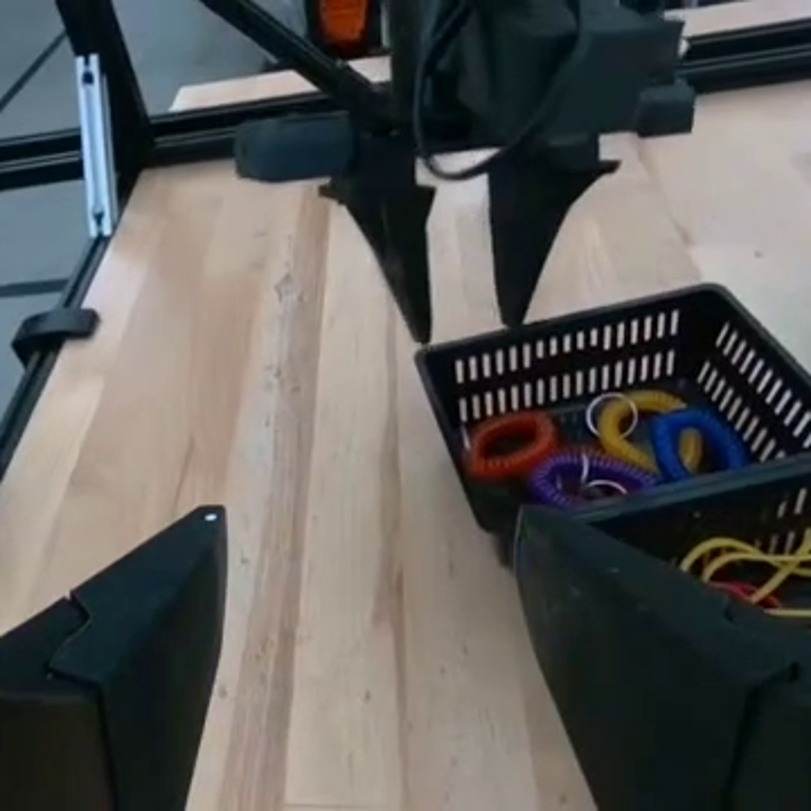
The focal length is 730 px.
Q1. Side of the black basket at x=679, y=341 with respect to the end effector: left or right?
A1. right

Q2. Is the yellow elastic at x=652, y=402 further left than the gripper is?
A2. no

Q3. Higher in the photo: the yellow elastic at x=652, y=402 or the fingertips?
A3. the yellow elastic at x=652, y=402

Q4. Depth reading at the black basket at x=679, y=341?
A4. approximately 0.367 m

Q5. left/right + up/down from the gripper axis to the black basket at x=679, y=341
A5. right: 0.181 m and down: 0.041 m

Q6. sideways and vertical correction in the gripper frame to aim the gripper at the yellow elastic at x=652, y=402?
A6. right: 0.167 m and down: 0.070 m

